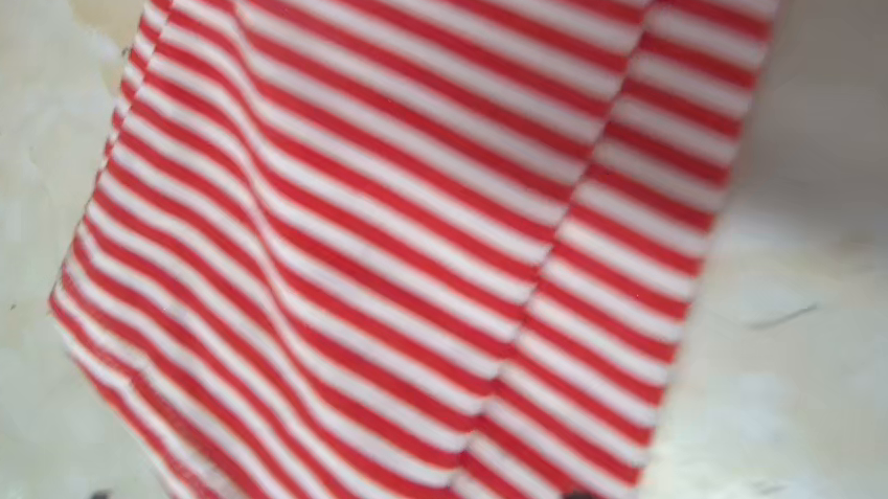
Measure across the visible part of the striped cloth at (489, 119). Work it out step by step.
Actual size ≈ 16.7 cm
Edges: (138, 31), (727, 179)
Size in the image = √((727 - 138)² + (179 - 31)²) = 607 px
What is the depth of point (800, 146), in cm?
14.6
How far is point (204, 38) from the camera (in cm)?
20.9
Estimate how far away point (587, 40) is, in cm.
16.1
